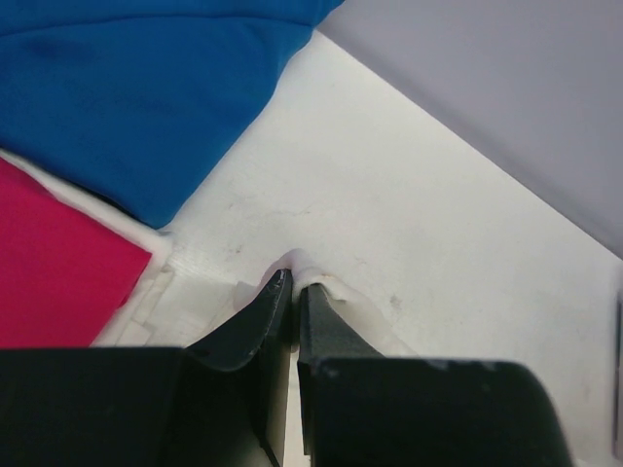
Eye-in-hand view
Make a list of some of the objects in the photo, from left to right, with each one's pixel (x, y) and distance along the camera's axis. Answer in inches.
1. red cloth: [63, 274]; 10.1 in
2. blue cloth: [131, 103]; 11.1 in

